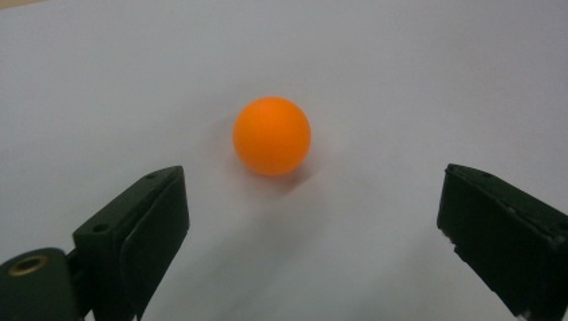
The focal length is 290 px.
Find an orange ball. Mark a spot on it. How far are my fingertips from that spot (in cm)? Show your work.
Where the fingertips would meet: pixel (308, 179), depth ~ 11.4 cm
Orange ball: pixel (271, 130), depth ~ 13.6 cm
Ahead = object depth - fingertip depth = 13.6 - 11.4 = 2.2 cm
Right of the fingertips ~ -1.6 cm
Down from the fingertips ~ -2.2 cm
Total distance = sqrt(ahead**2 + right**2 + down**2) = sqrt(2.2**2 + (-1.6)**2 + (-2.2)**2) = 3.5 cm
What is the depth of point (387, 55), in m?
0.232
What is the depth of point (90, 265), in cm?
6.0
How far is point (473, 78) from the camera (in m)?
0.229
